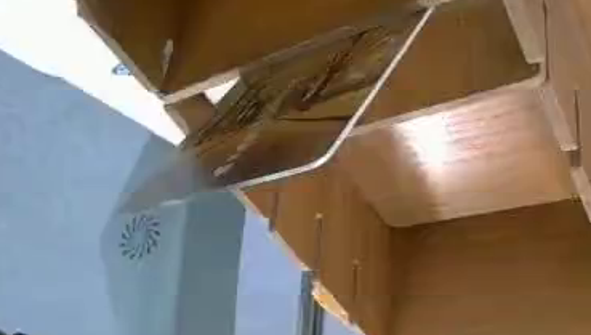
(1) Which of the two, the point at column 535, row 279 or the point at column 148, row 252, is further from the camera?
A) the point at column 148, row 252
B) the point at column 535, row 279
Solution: A
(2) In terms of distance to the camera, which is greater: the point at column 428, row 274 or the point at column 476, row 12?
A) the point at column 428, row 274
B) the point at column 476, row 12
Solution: A
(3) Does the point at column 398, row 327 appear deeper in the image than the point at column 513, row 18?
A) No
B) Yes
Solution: B
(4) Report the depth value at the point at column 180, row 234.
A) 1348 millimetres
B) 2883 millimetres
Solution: A
